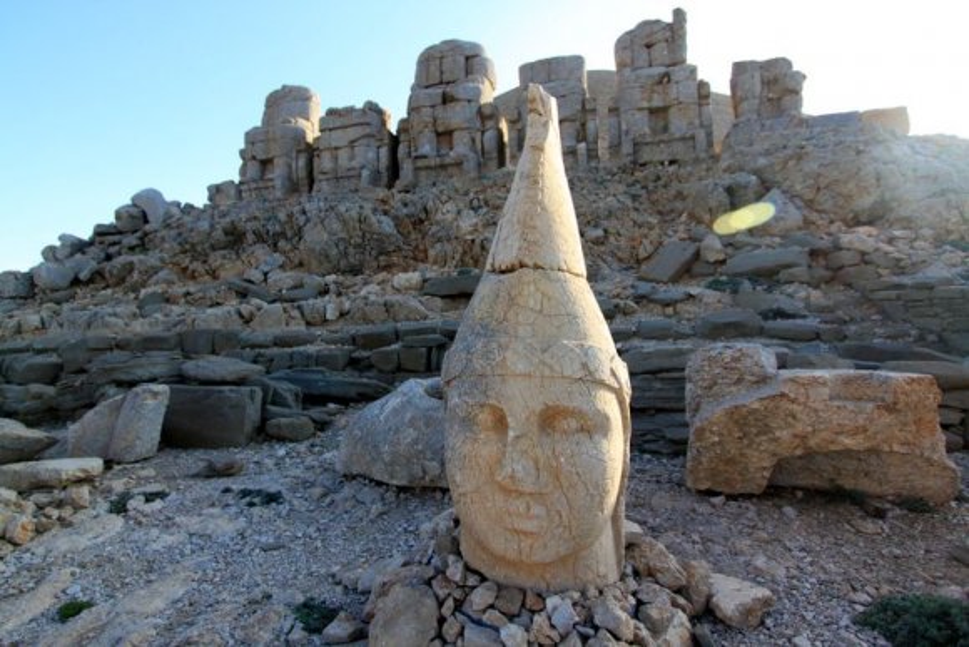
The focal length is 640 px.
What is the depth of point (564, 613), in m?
2.73
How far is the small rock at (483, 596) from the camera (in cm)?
286.5
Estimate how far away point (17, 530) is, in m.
4.50
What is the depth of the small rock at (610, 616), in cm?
271.9
